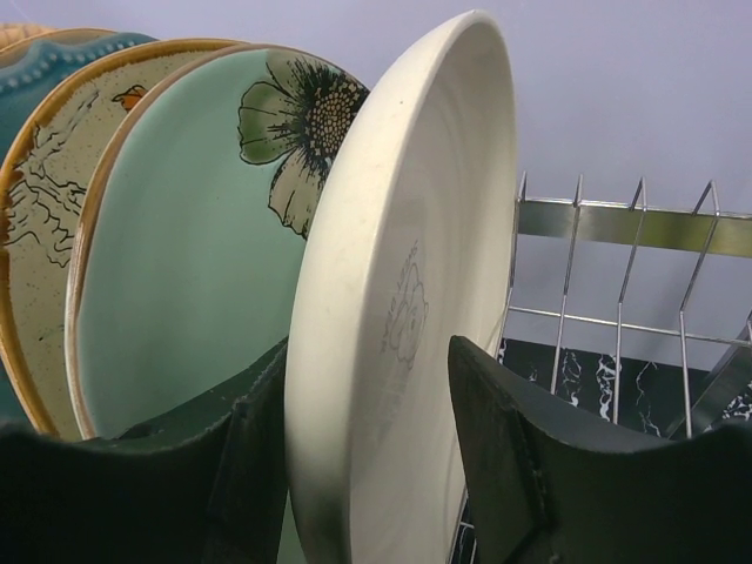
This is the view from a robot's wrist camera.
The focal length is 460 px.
### Which side of the fingers is the plate @ column 55, row 152 on, and how far over?
[A] left: 8.7 cm
[B] right: 8.7 cm
A

### Could you tell me how far to the left or right the rack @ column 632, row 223 is from the fingers?
[A] left: 14.3 cm
[B] right: 14.3 cm
B

### Along the tool's pointing axis, how far past the tip is the rack?
[A] 10.9 cm
[B] 5.3 cm
A

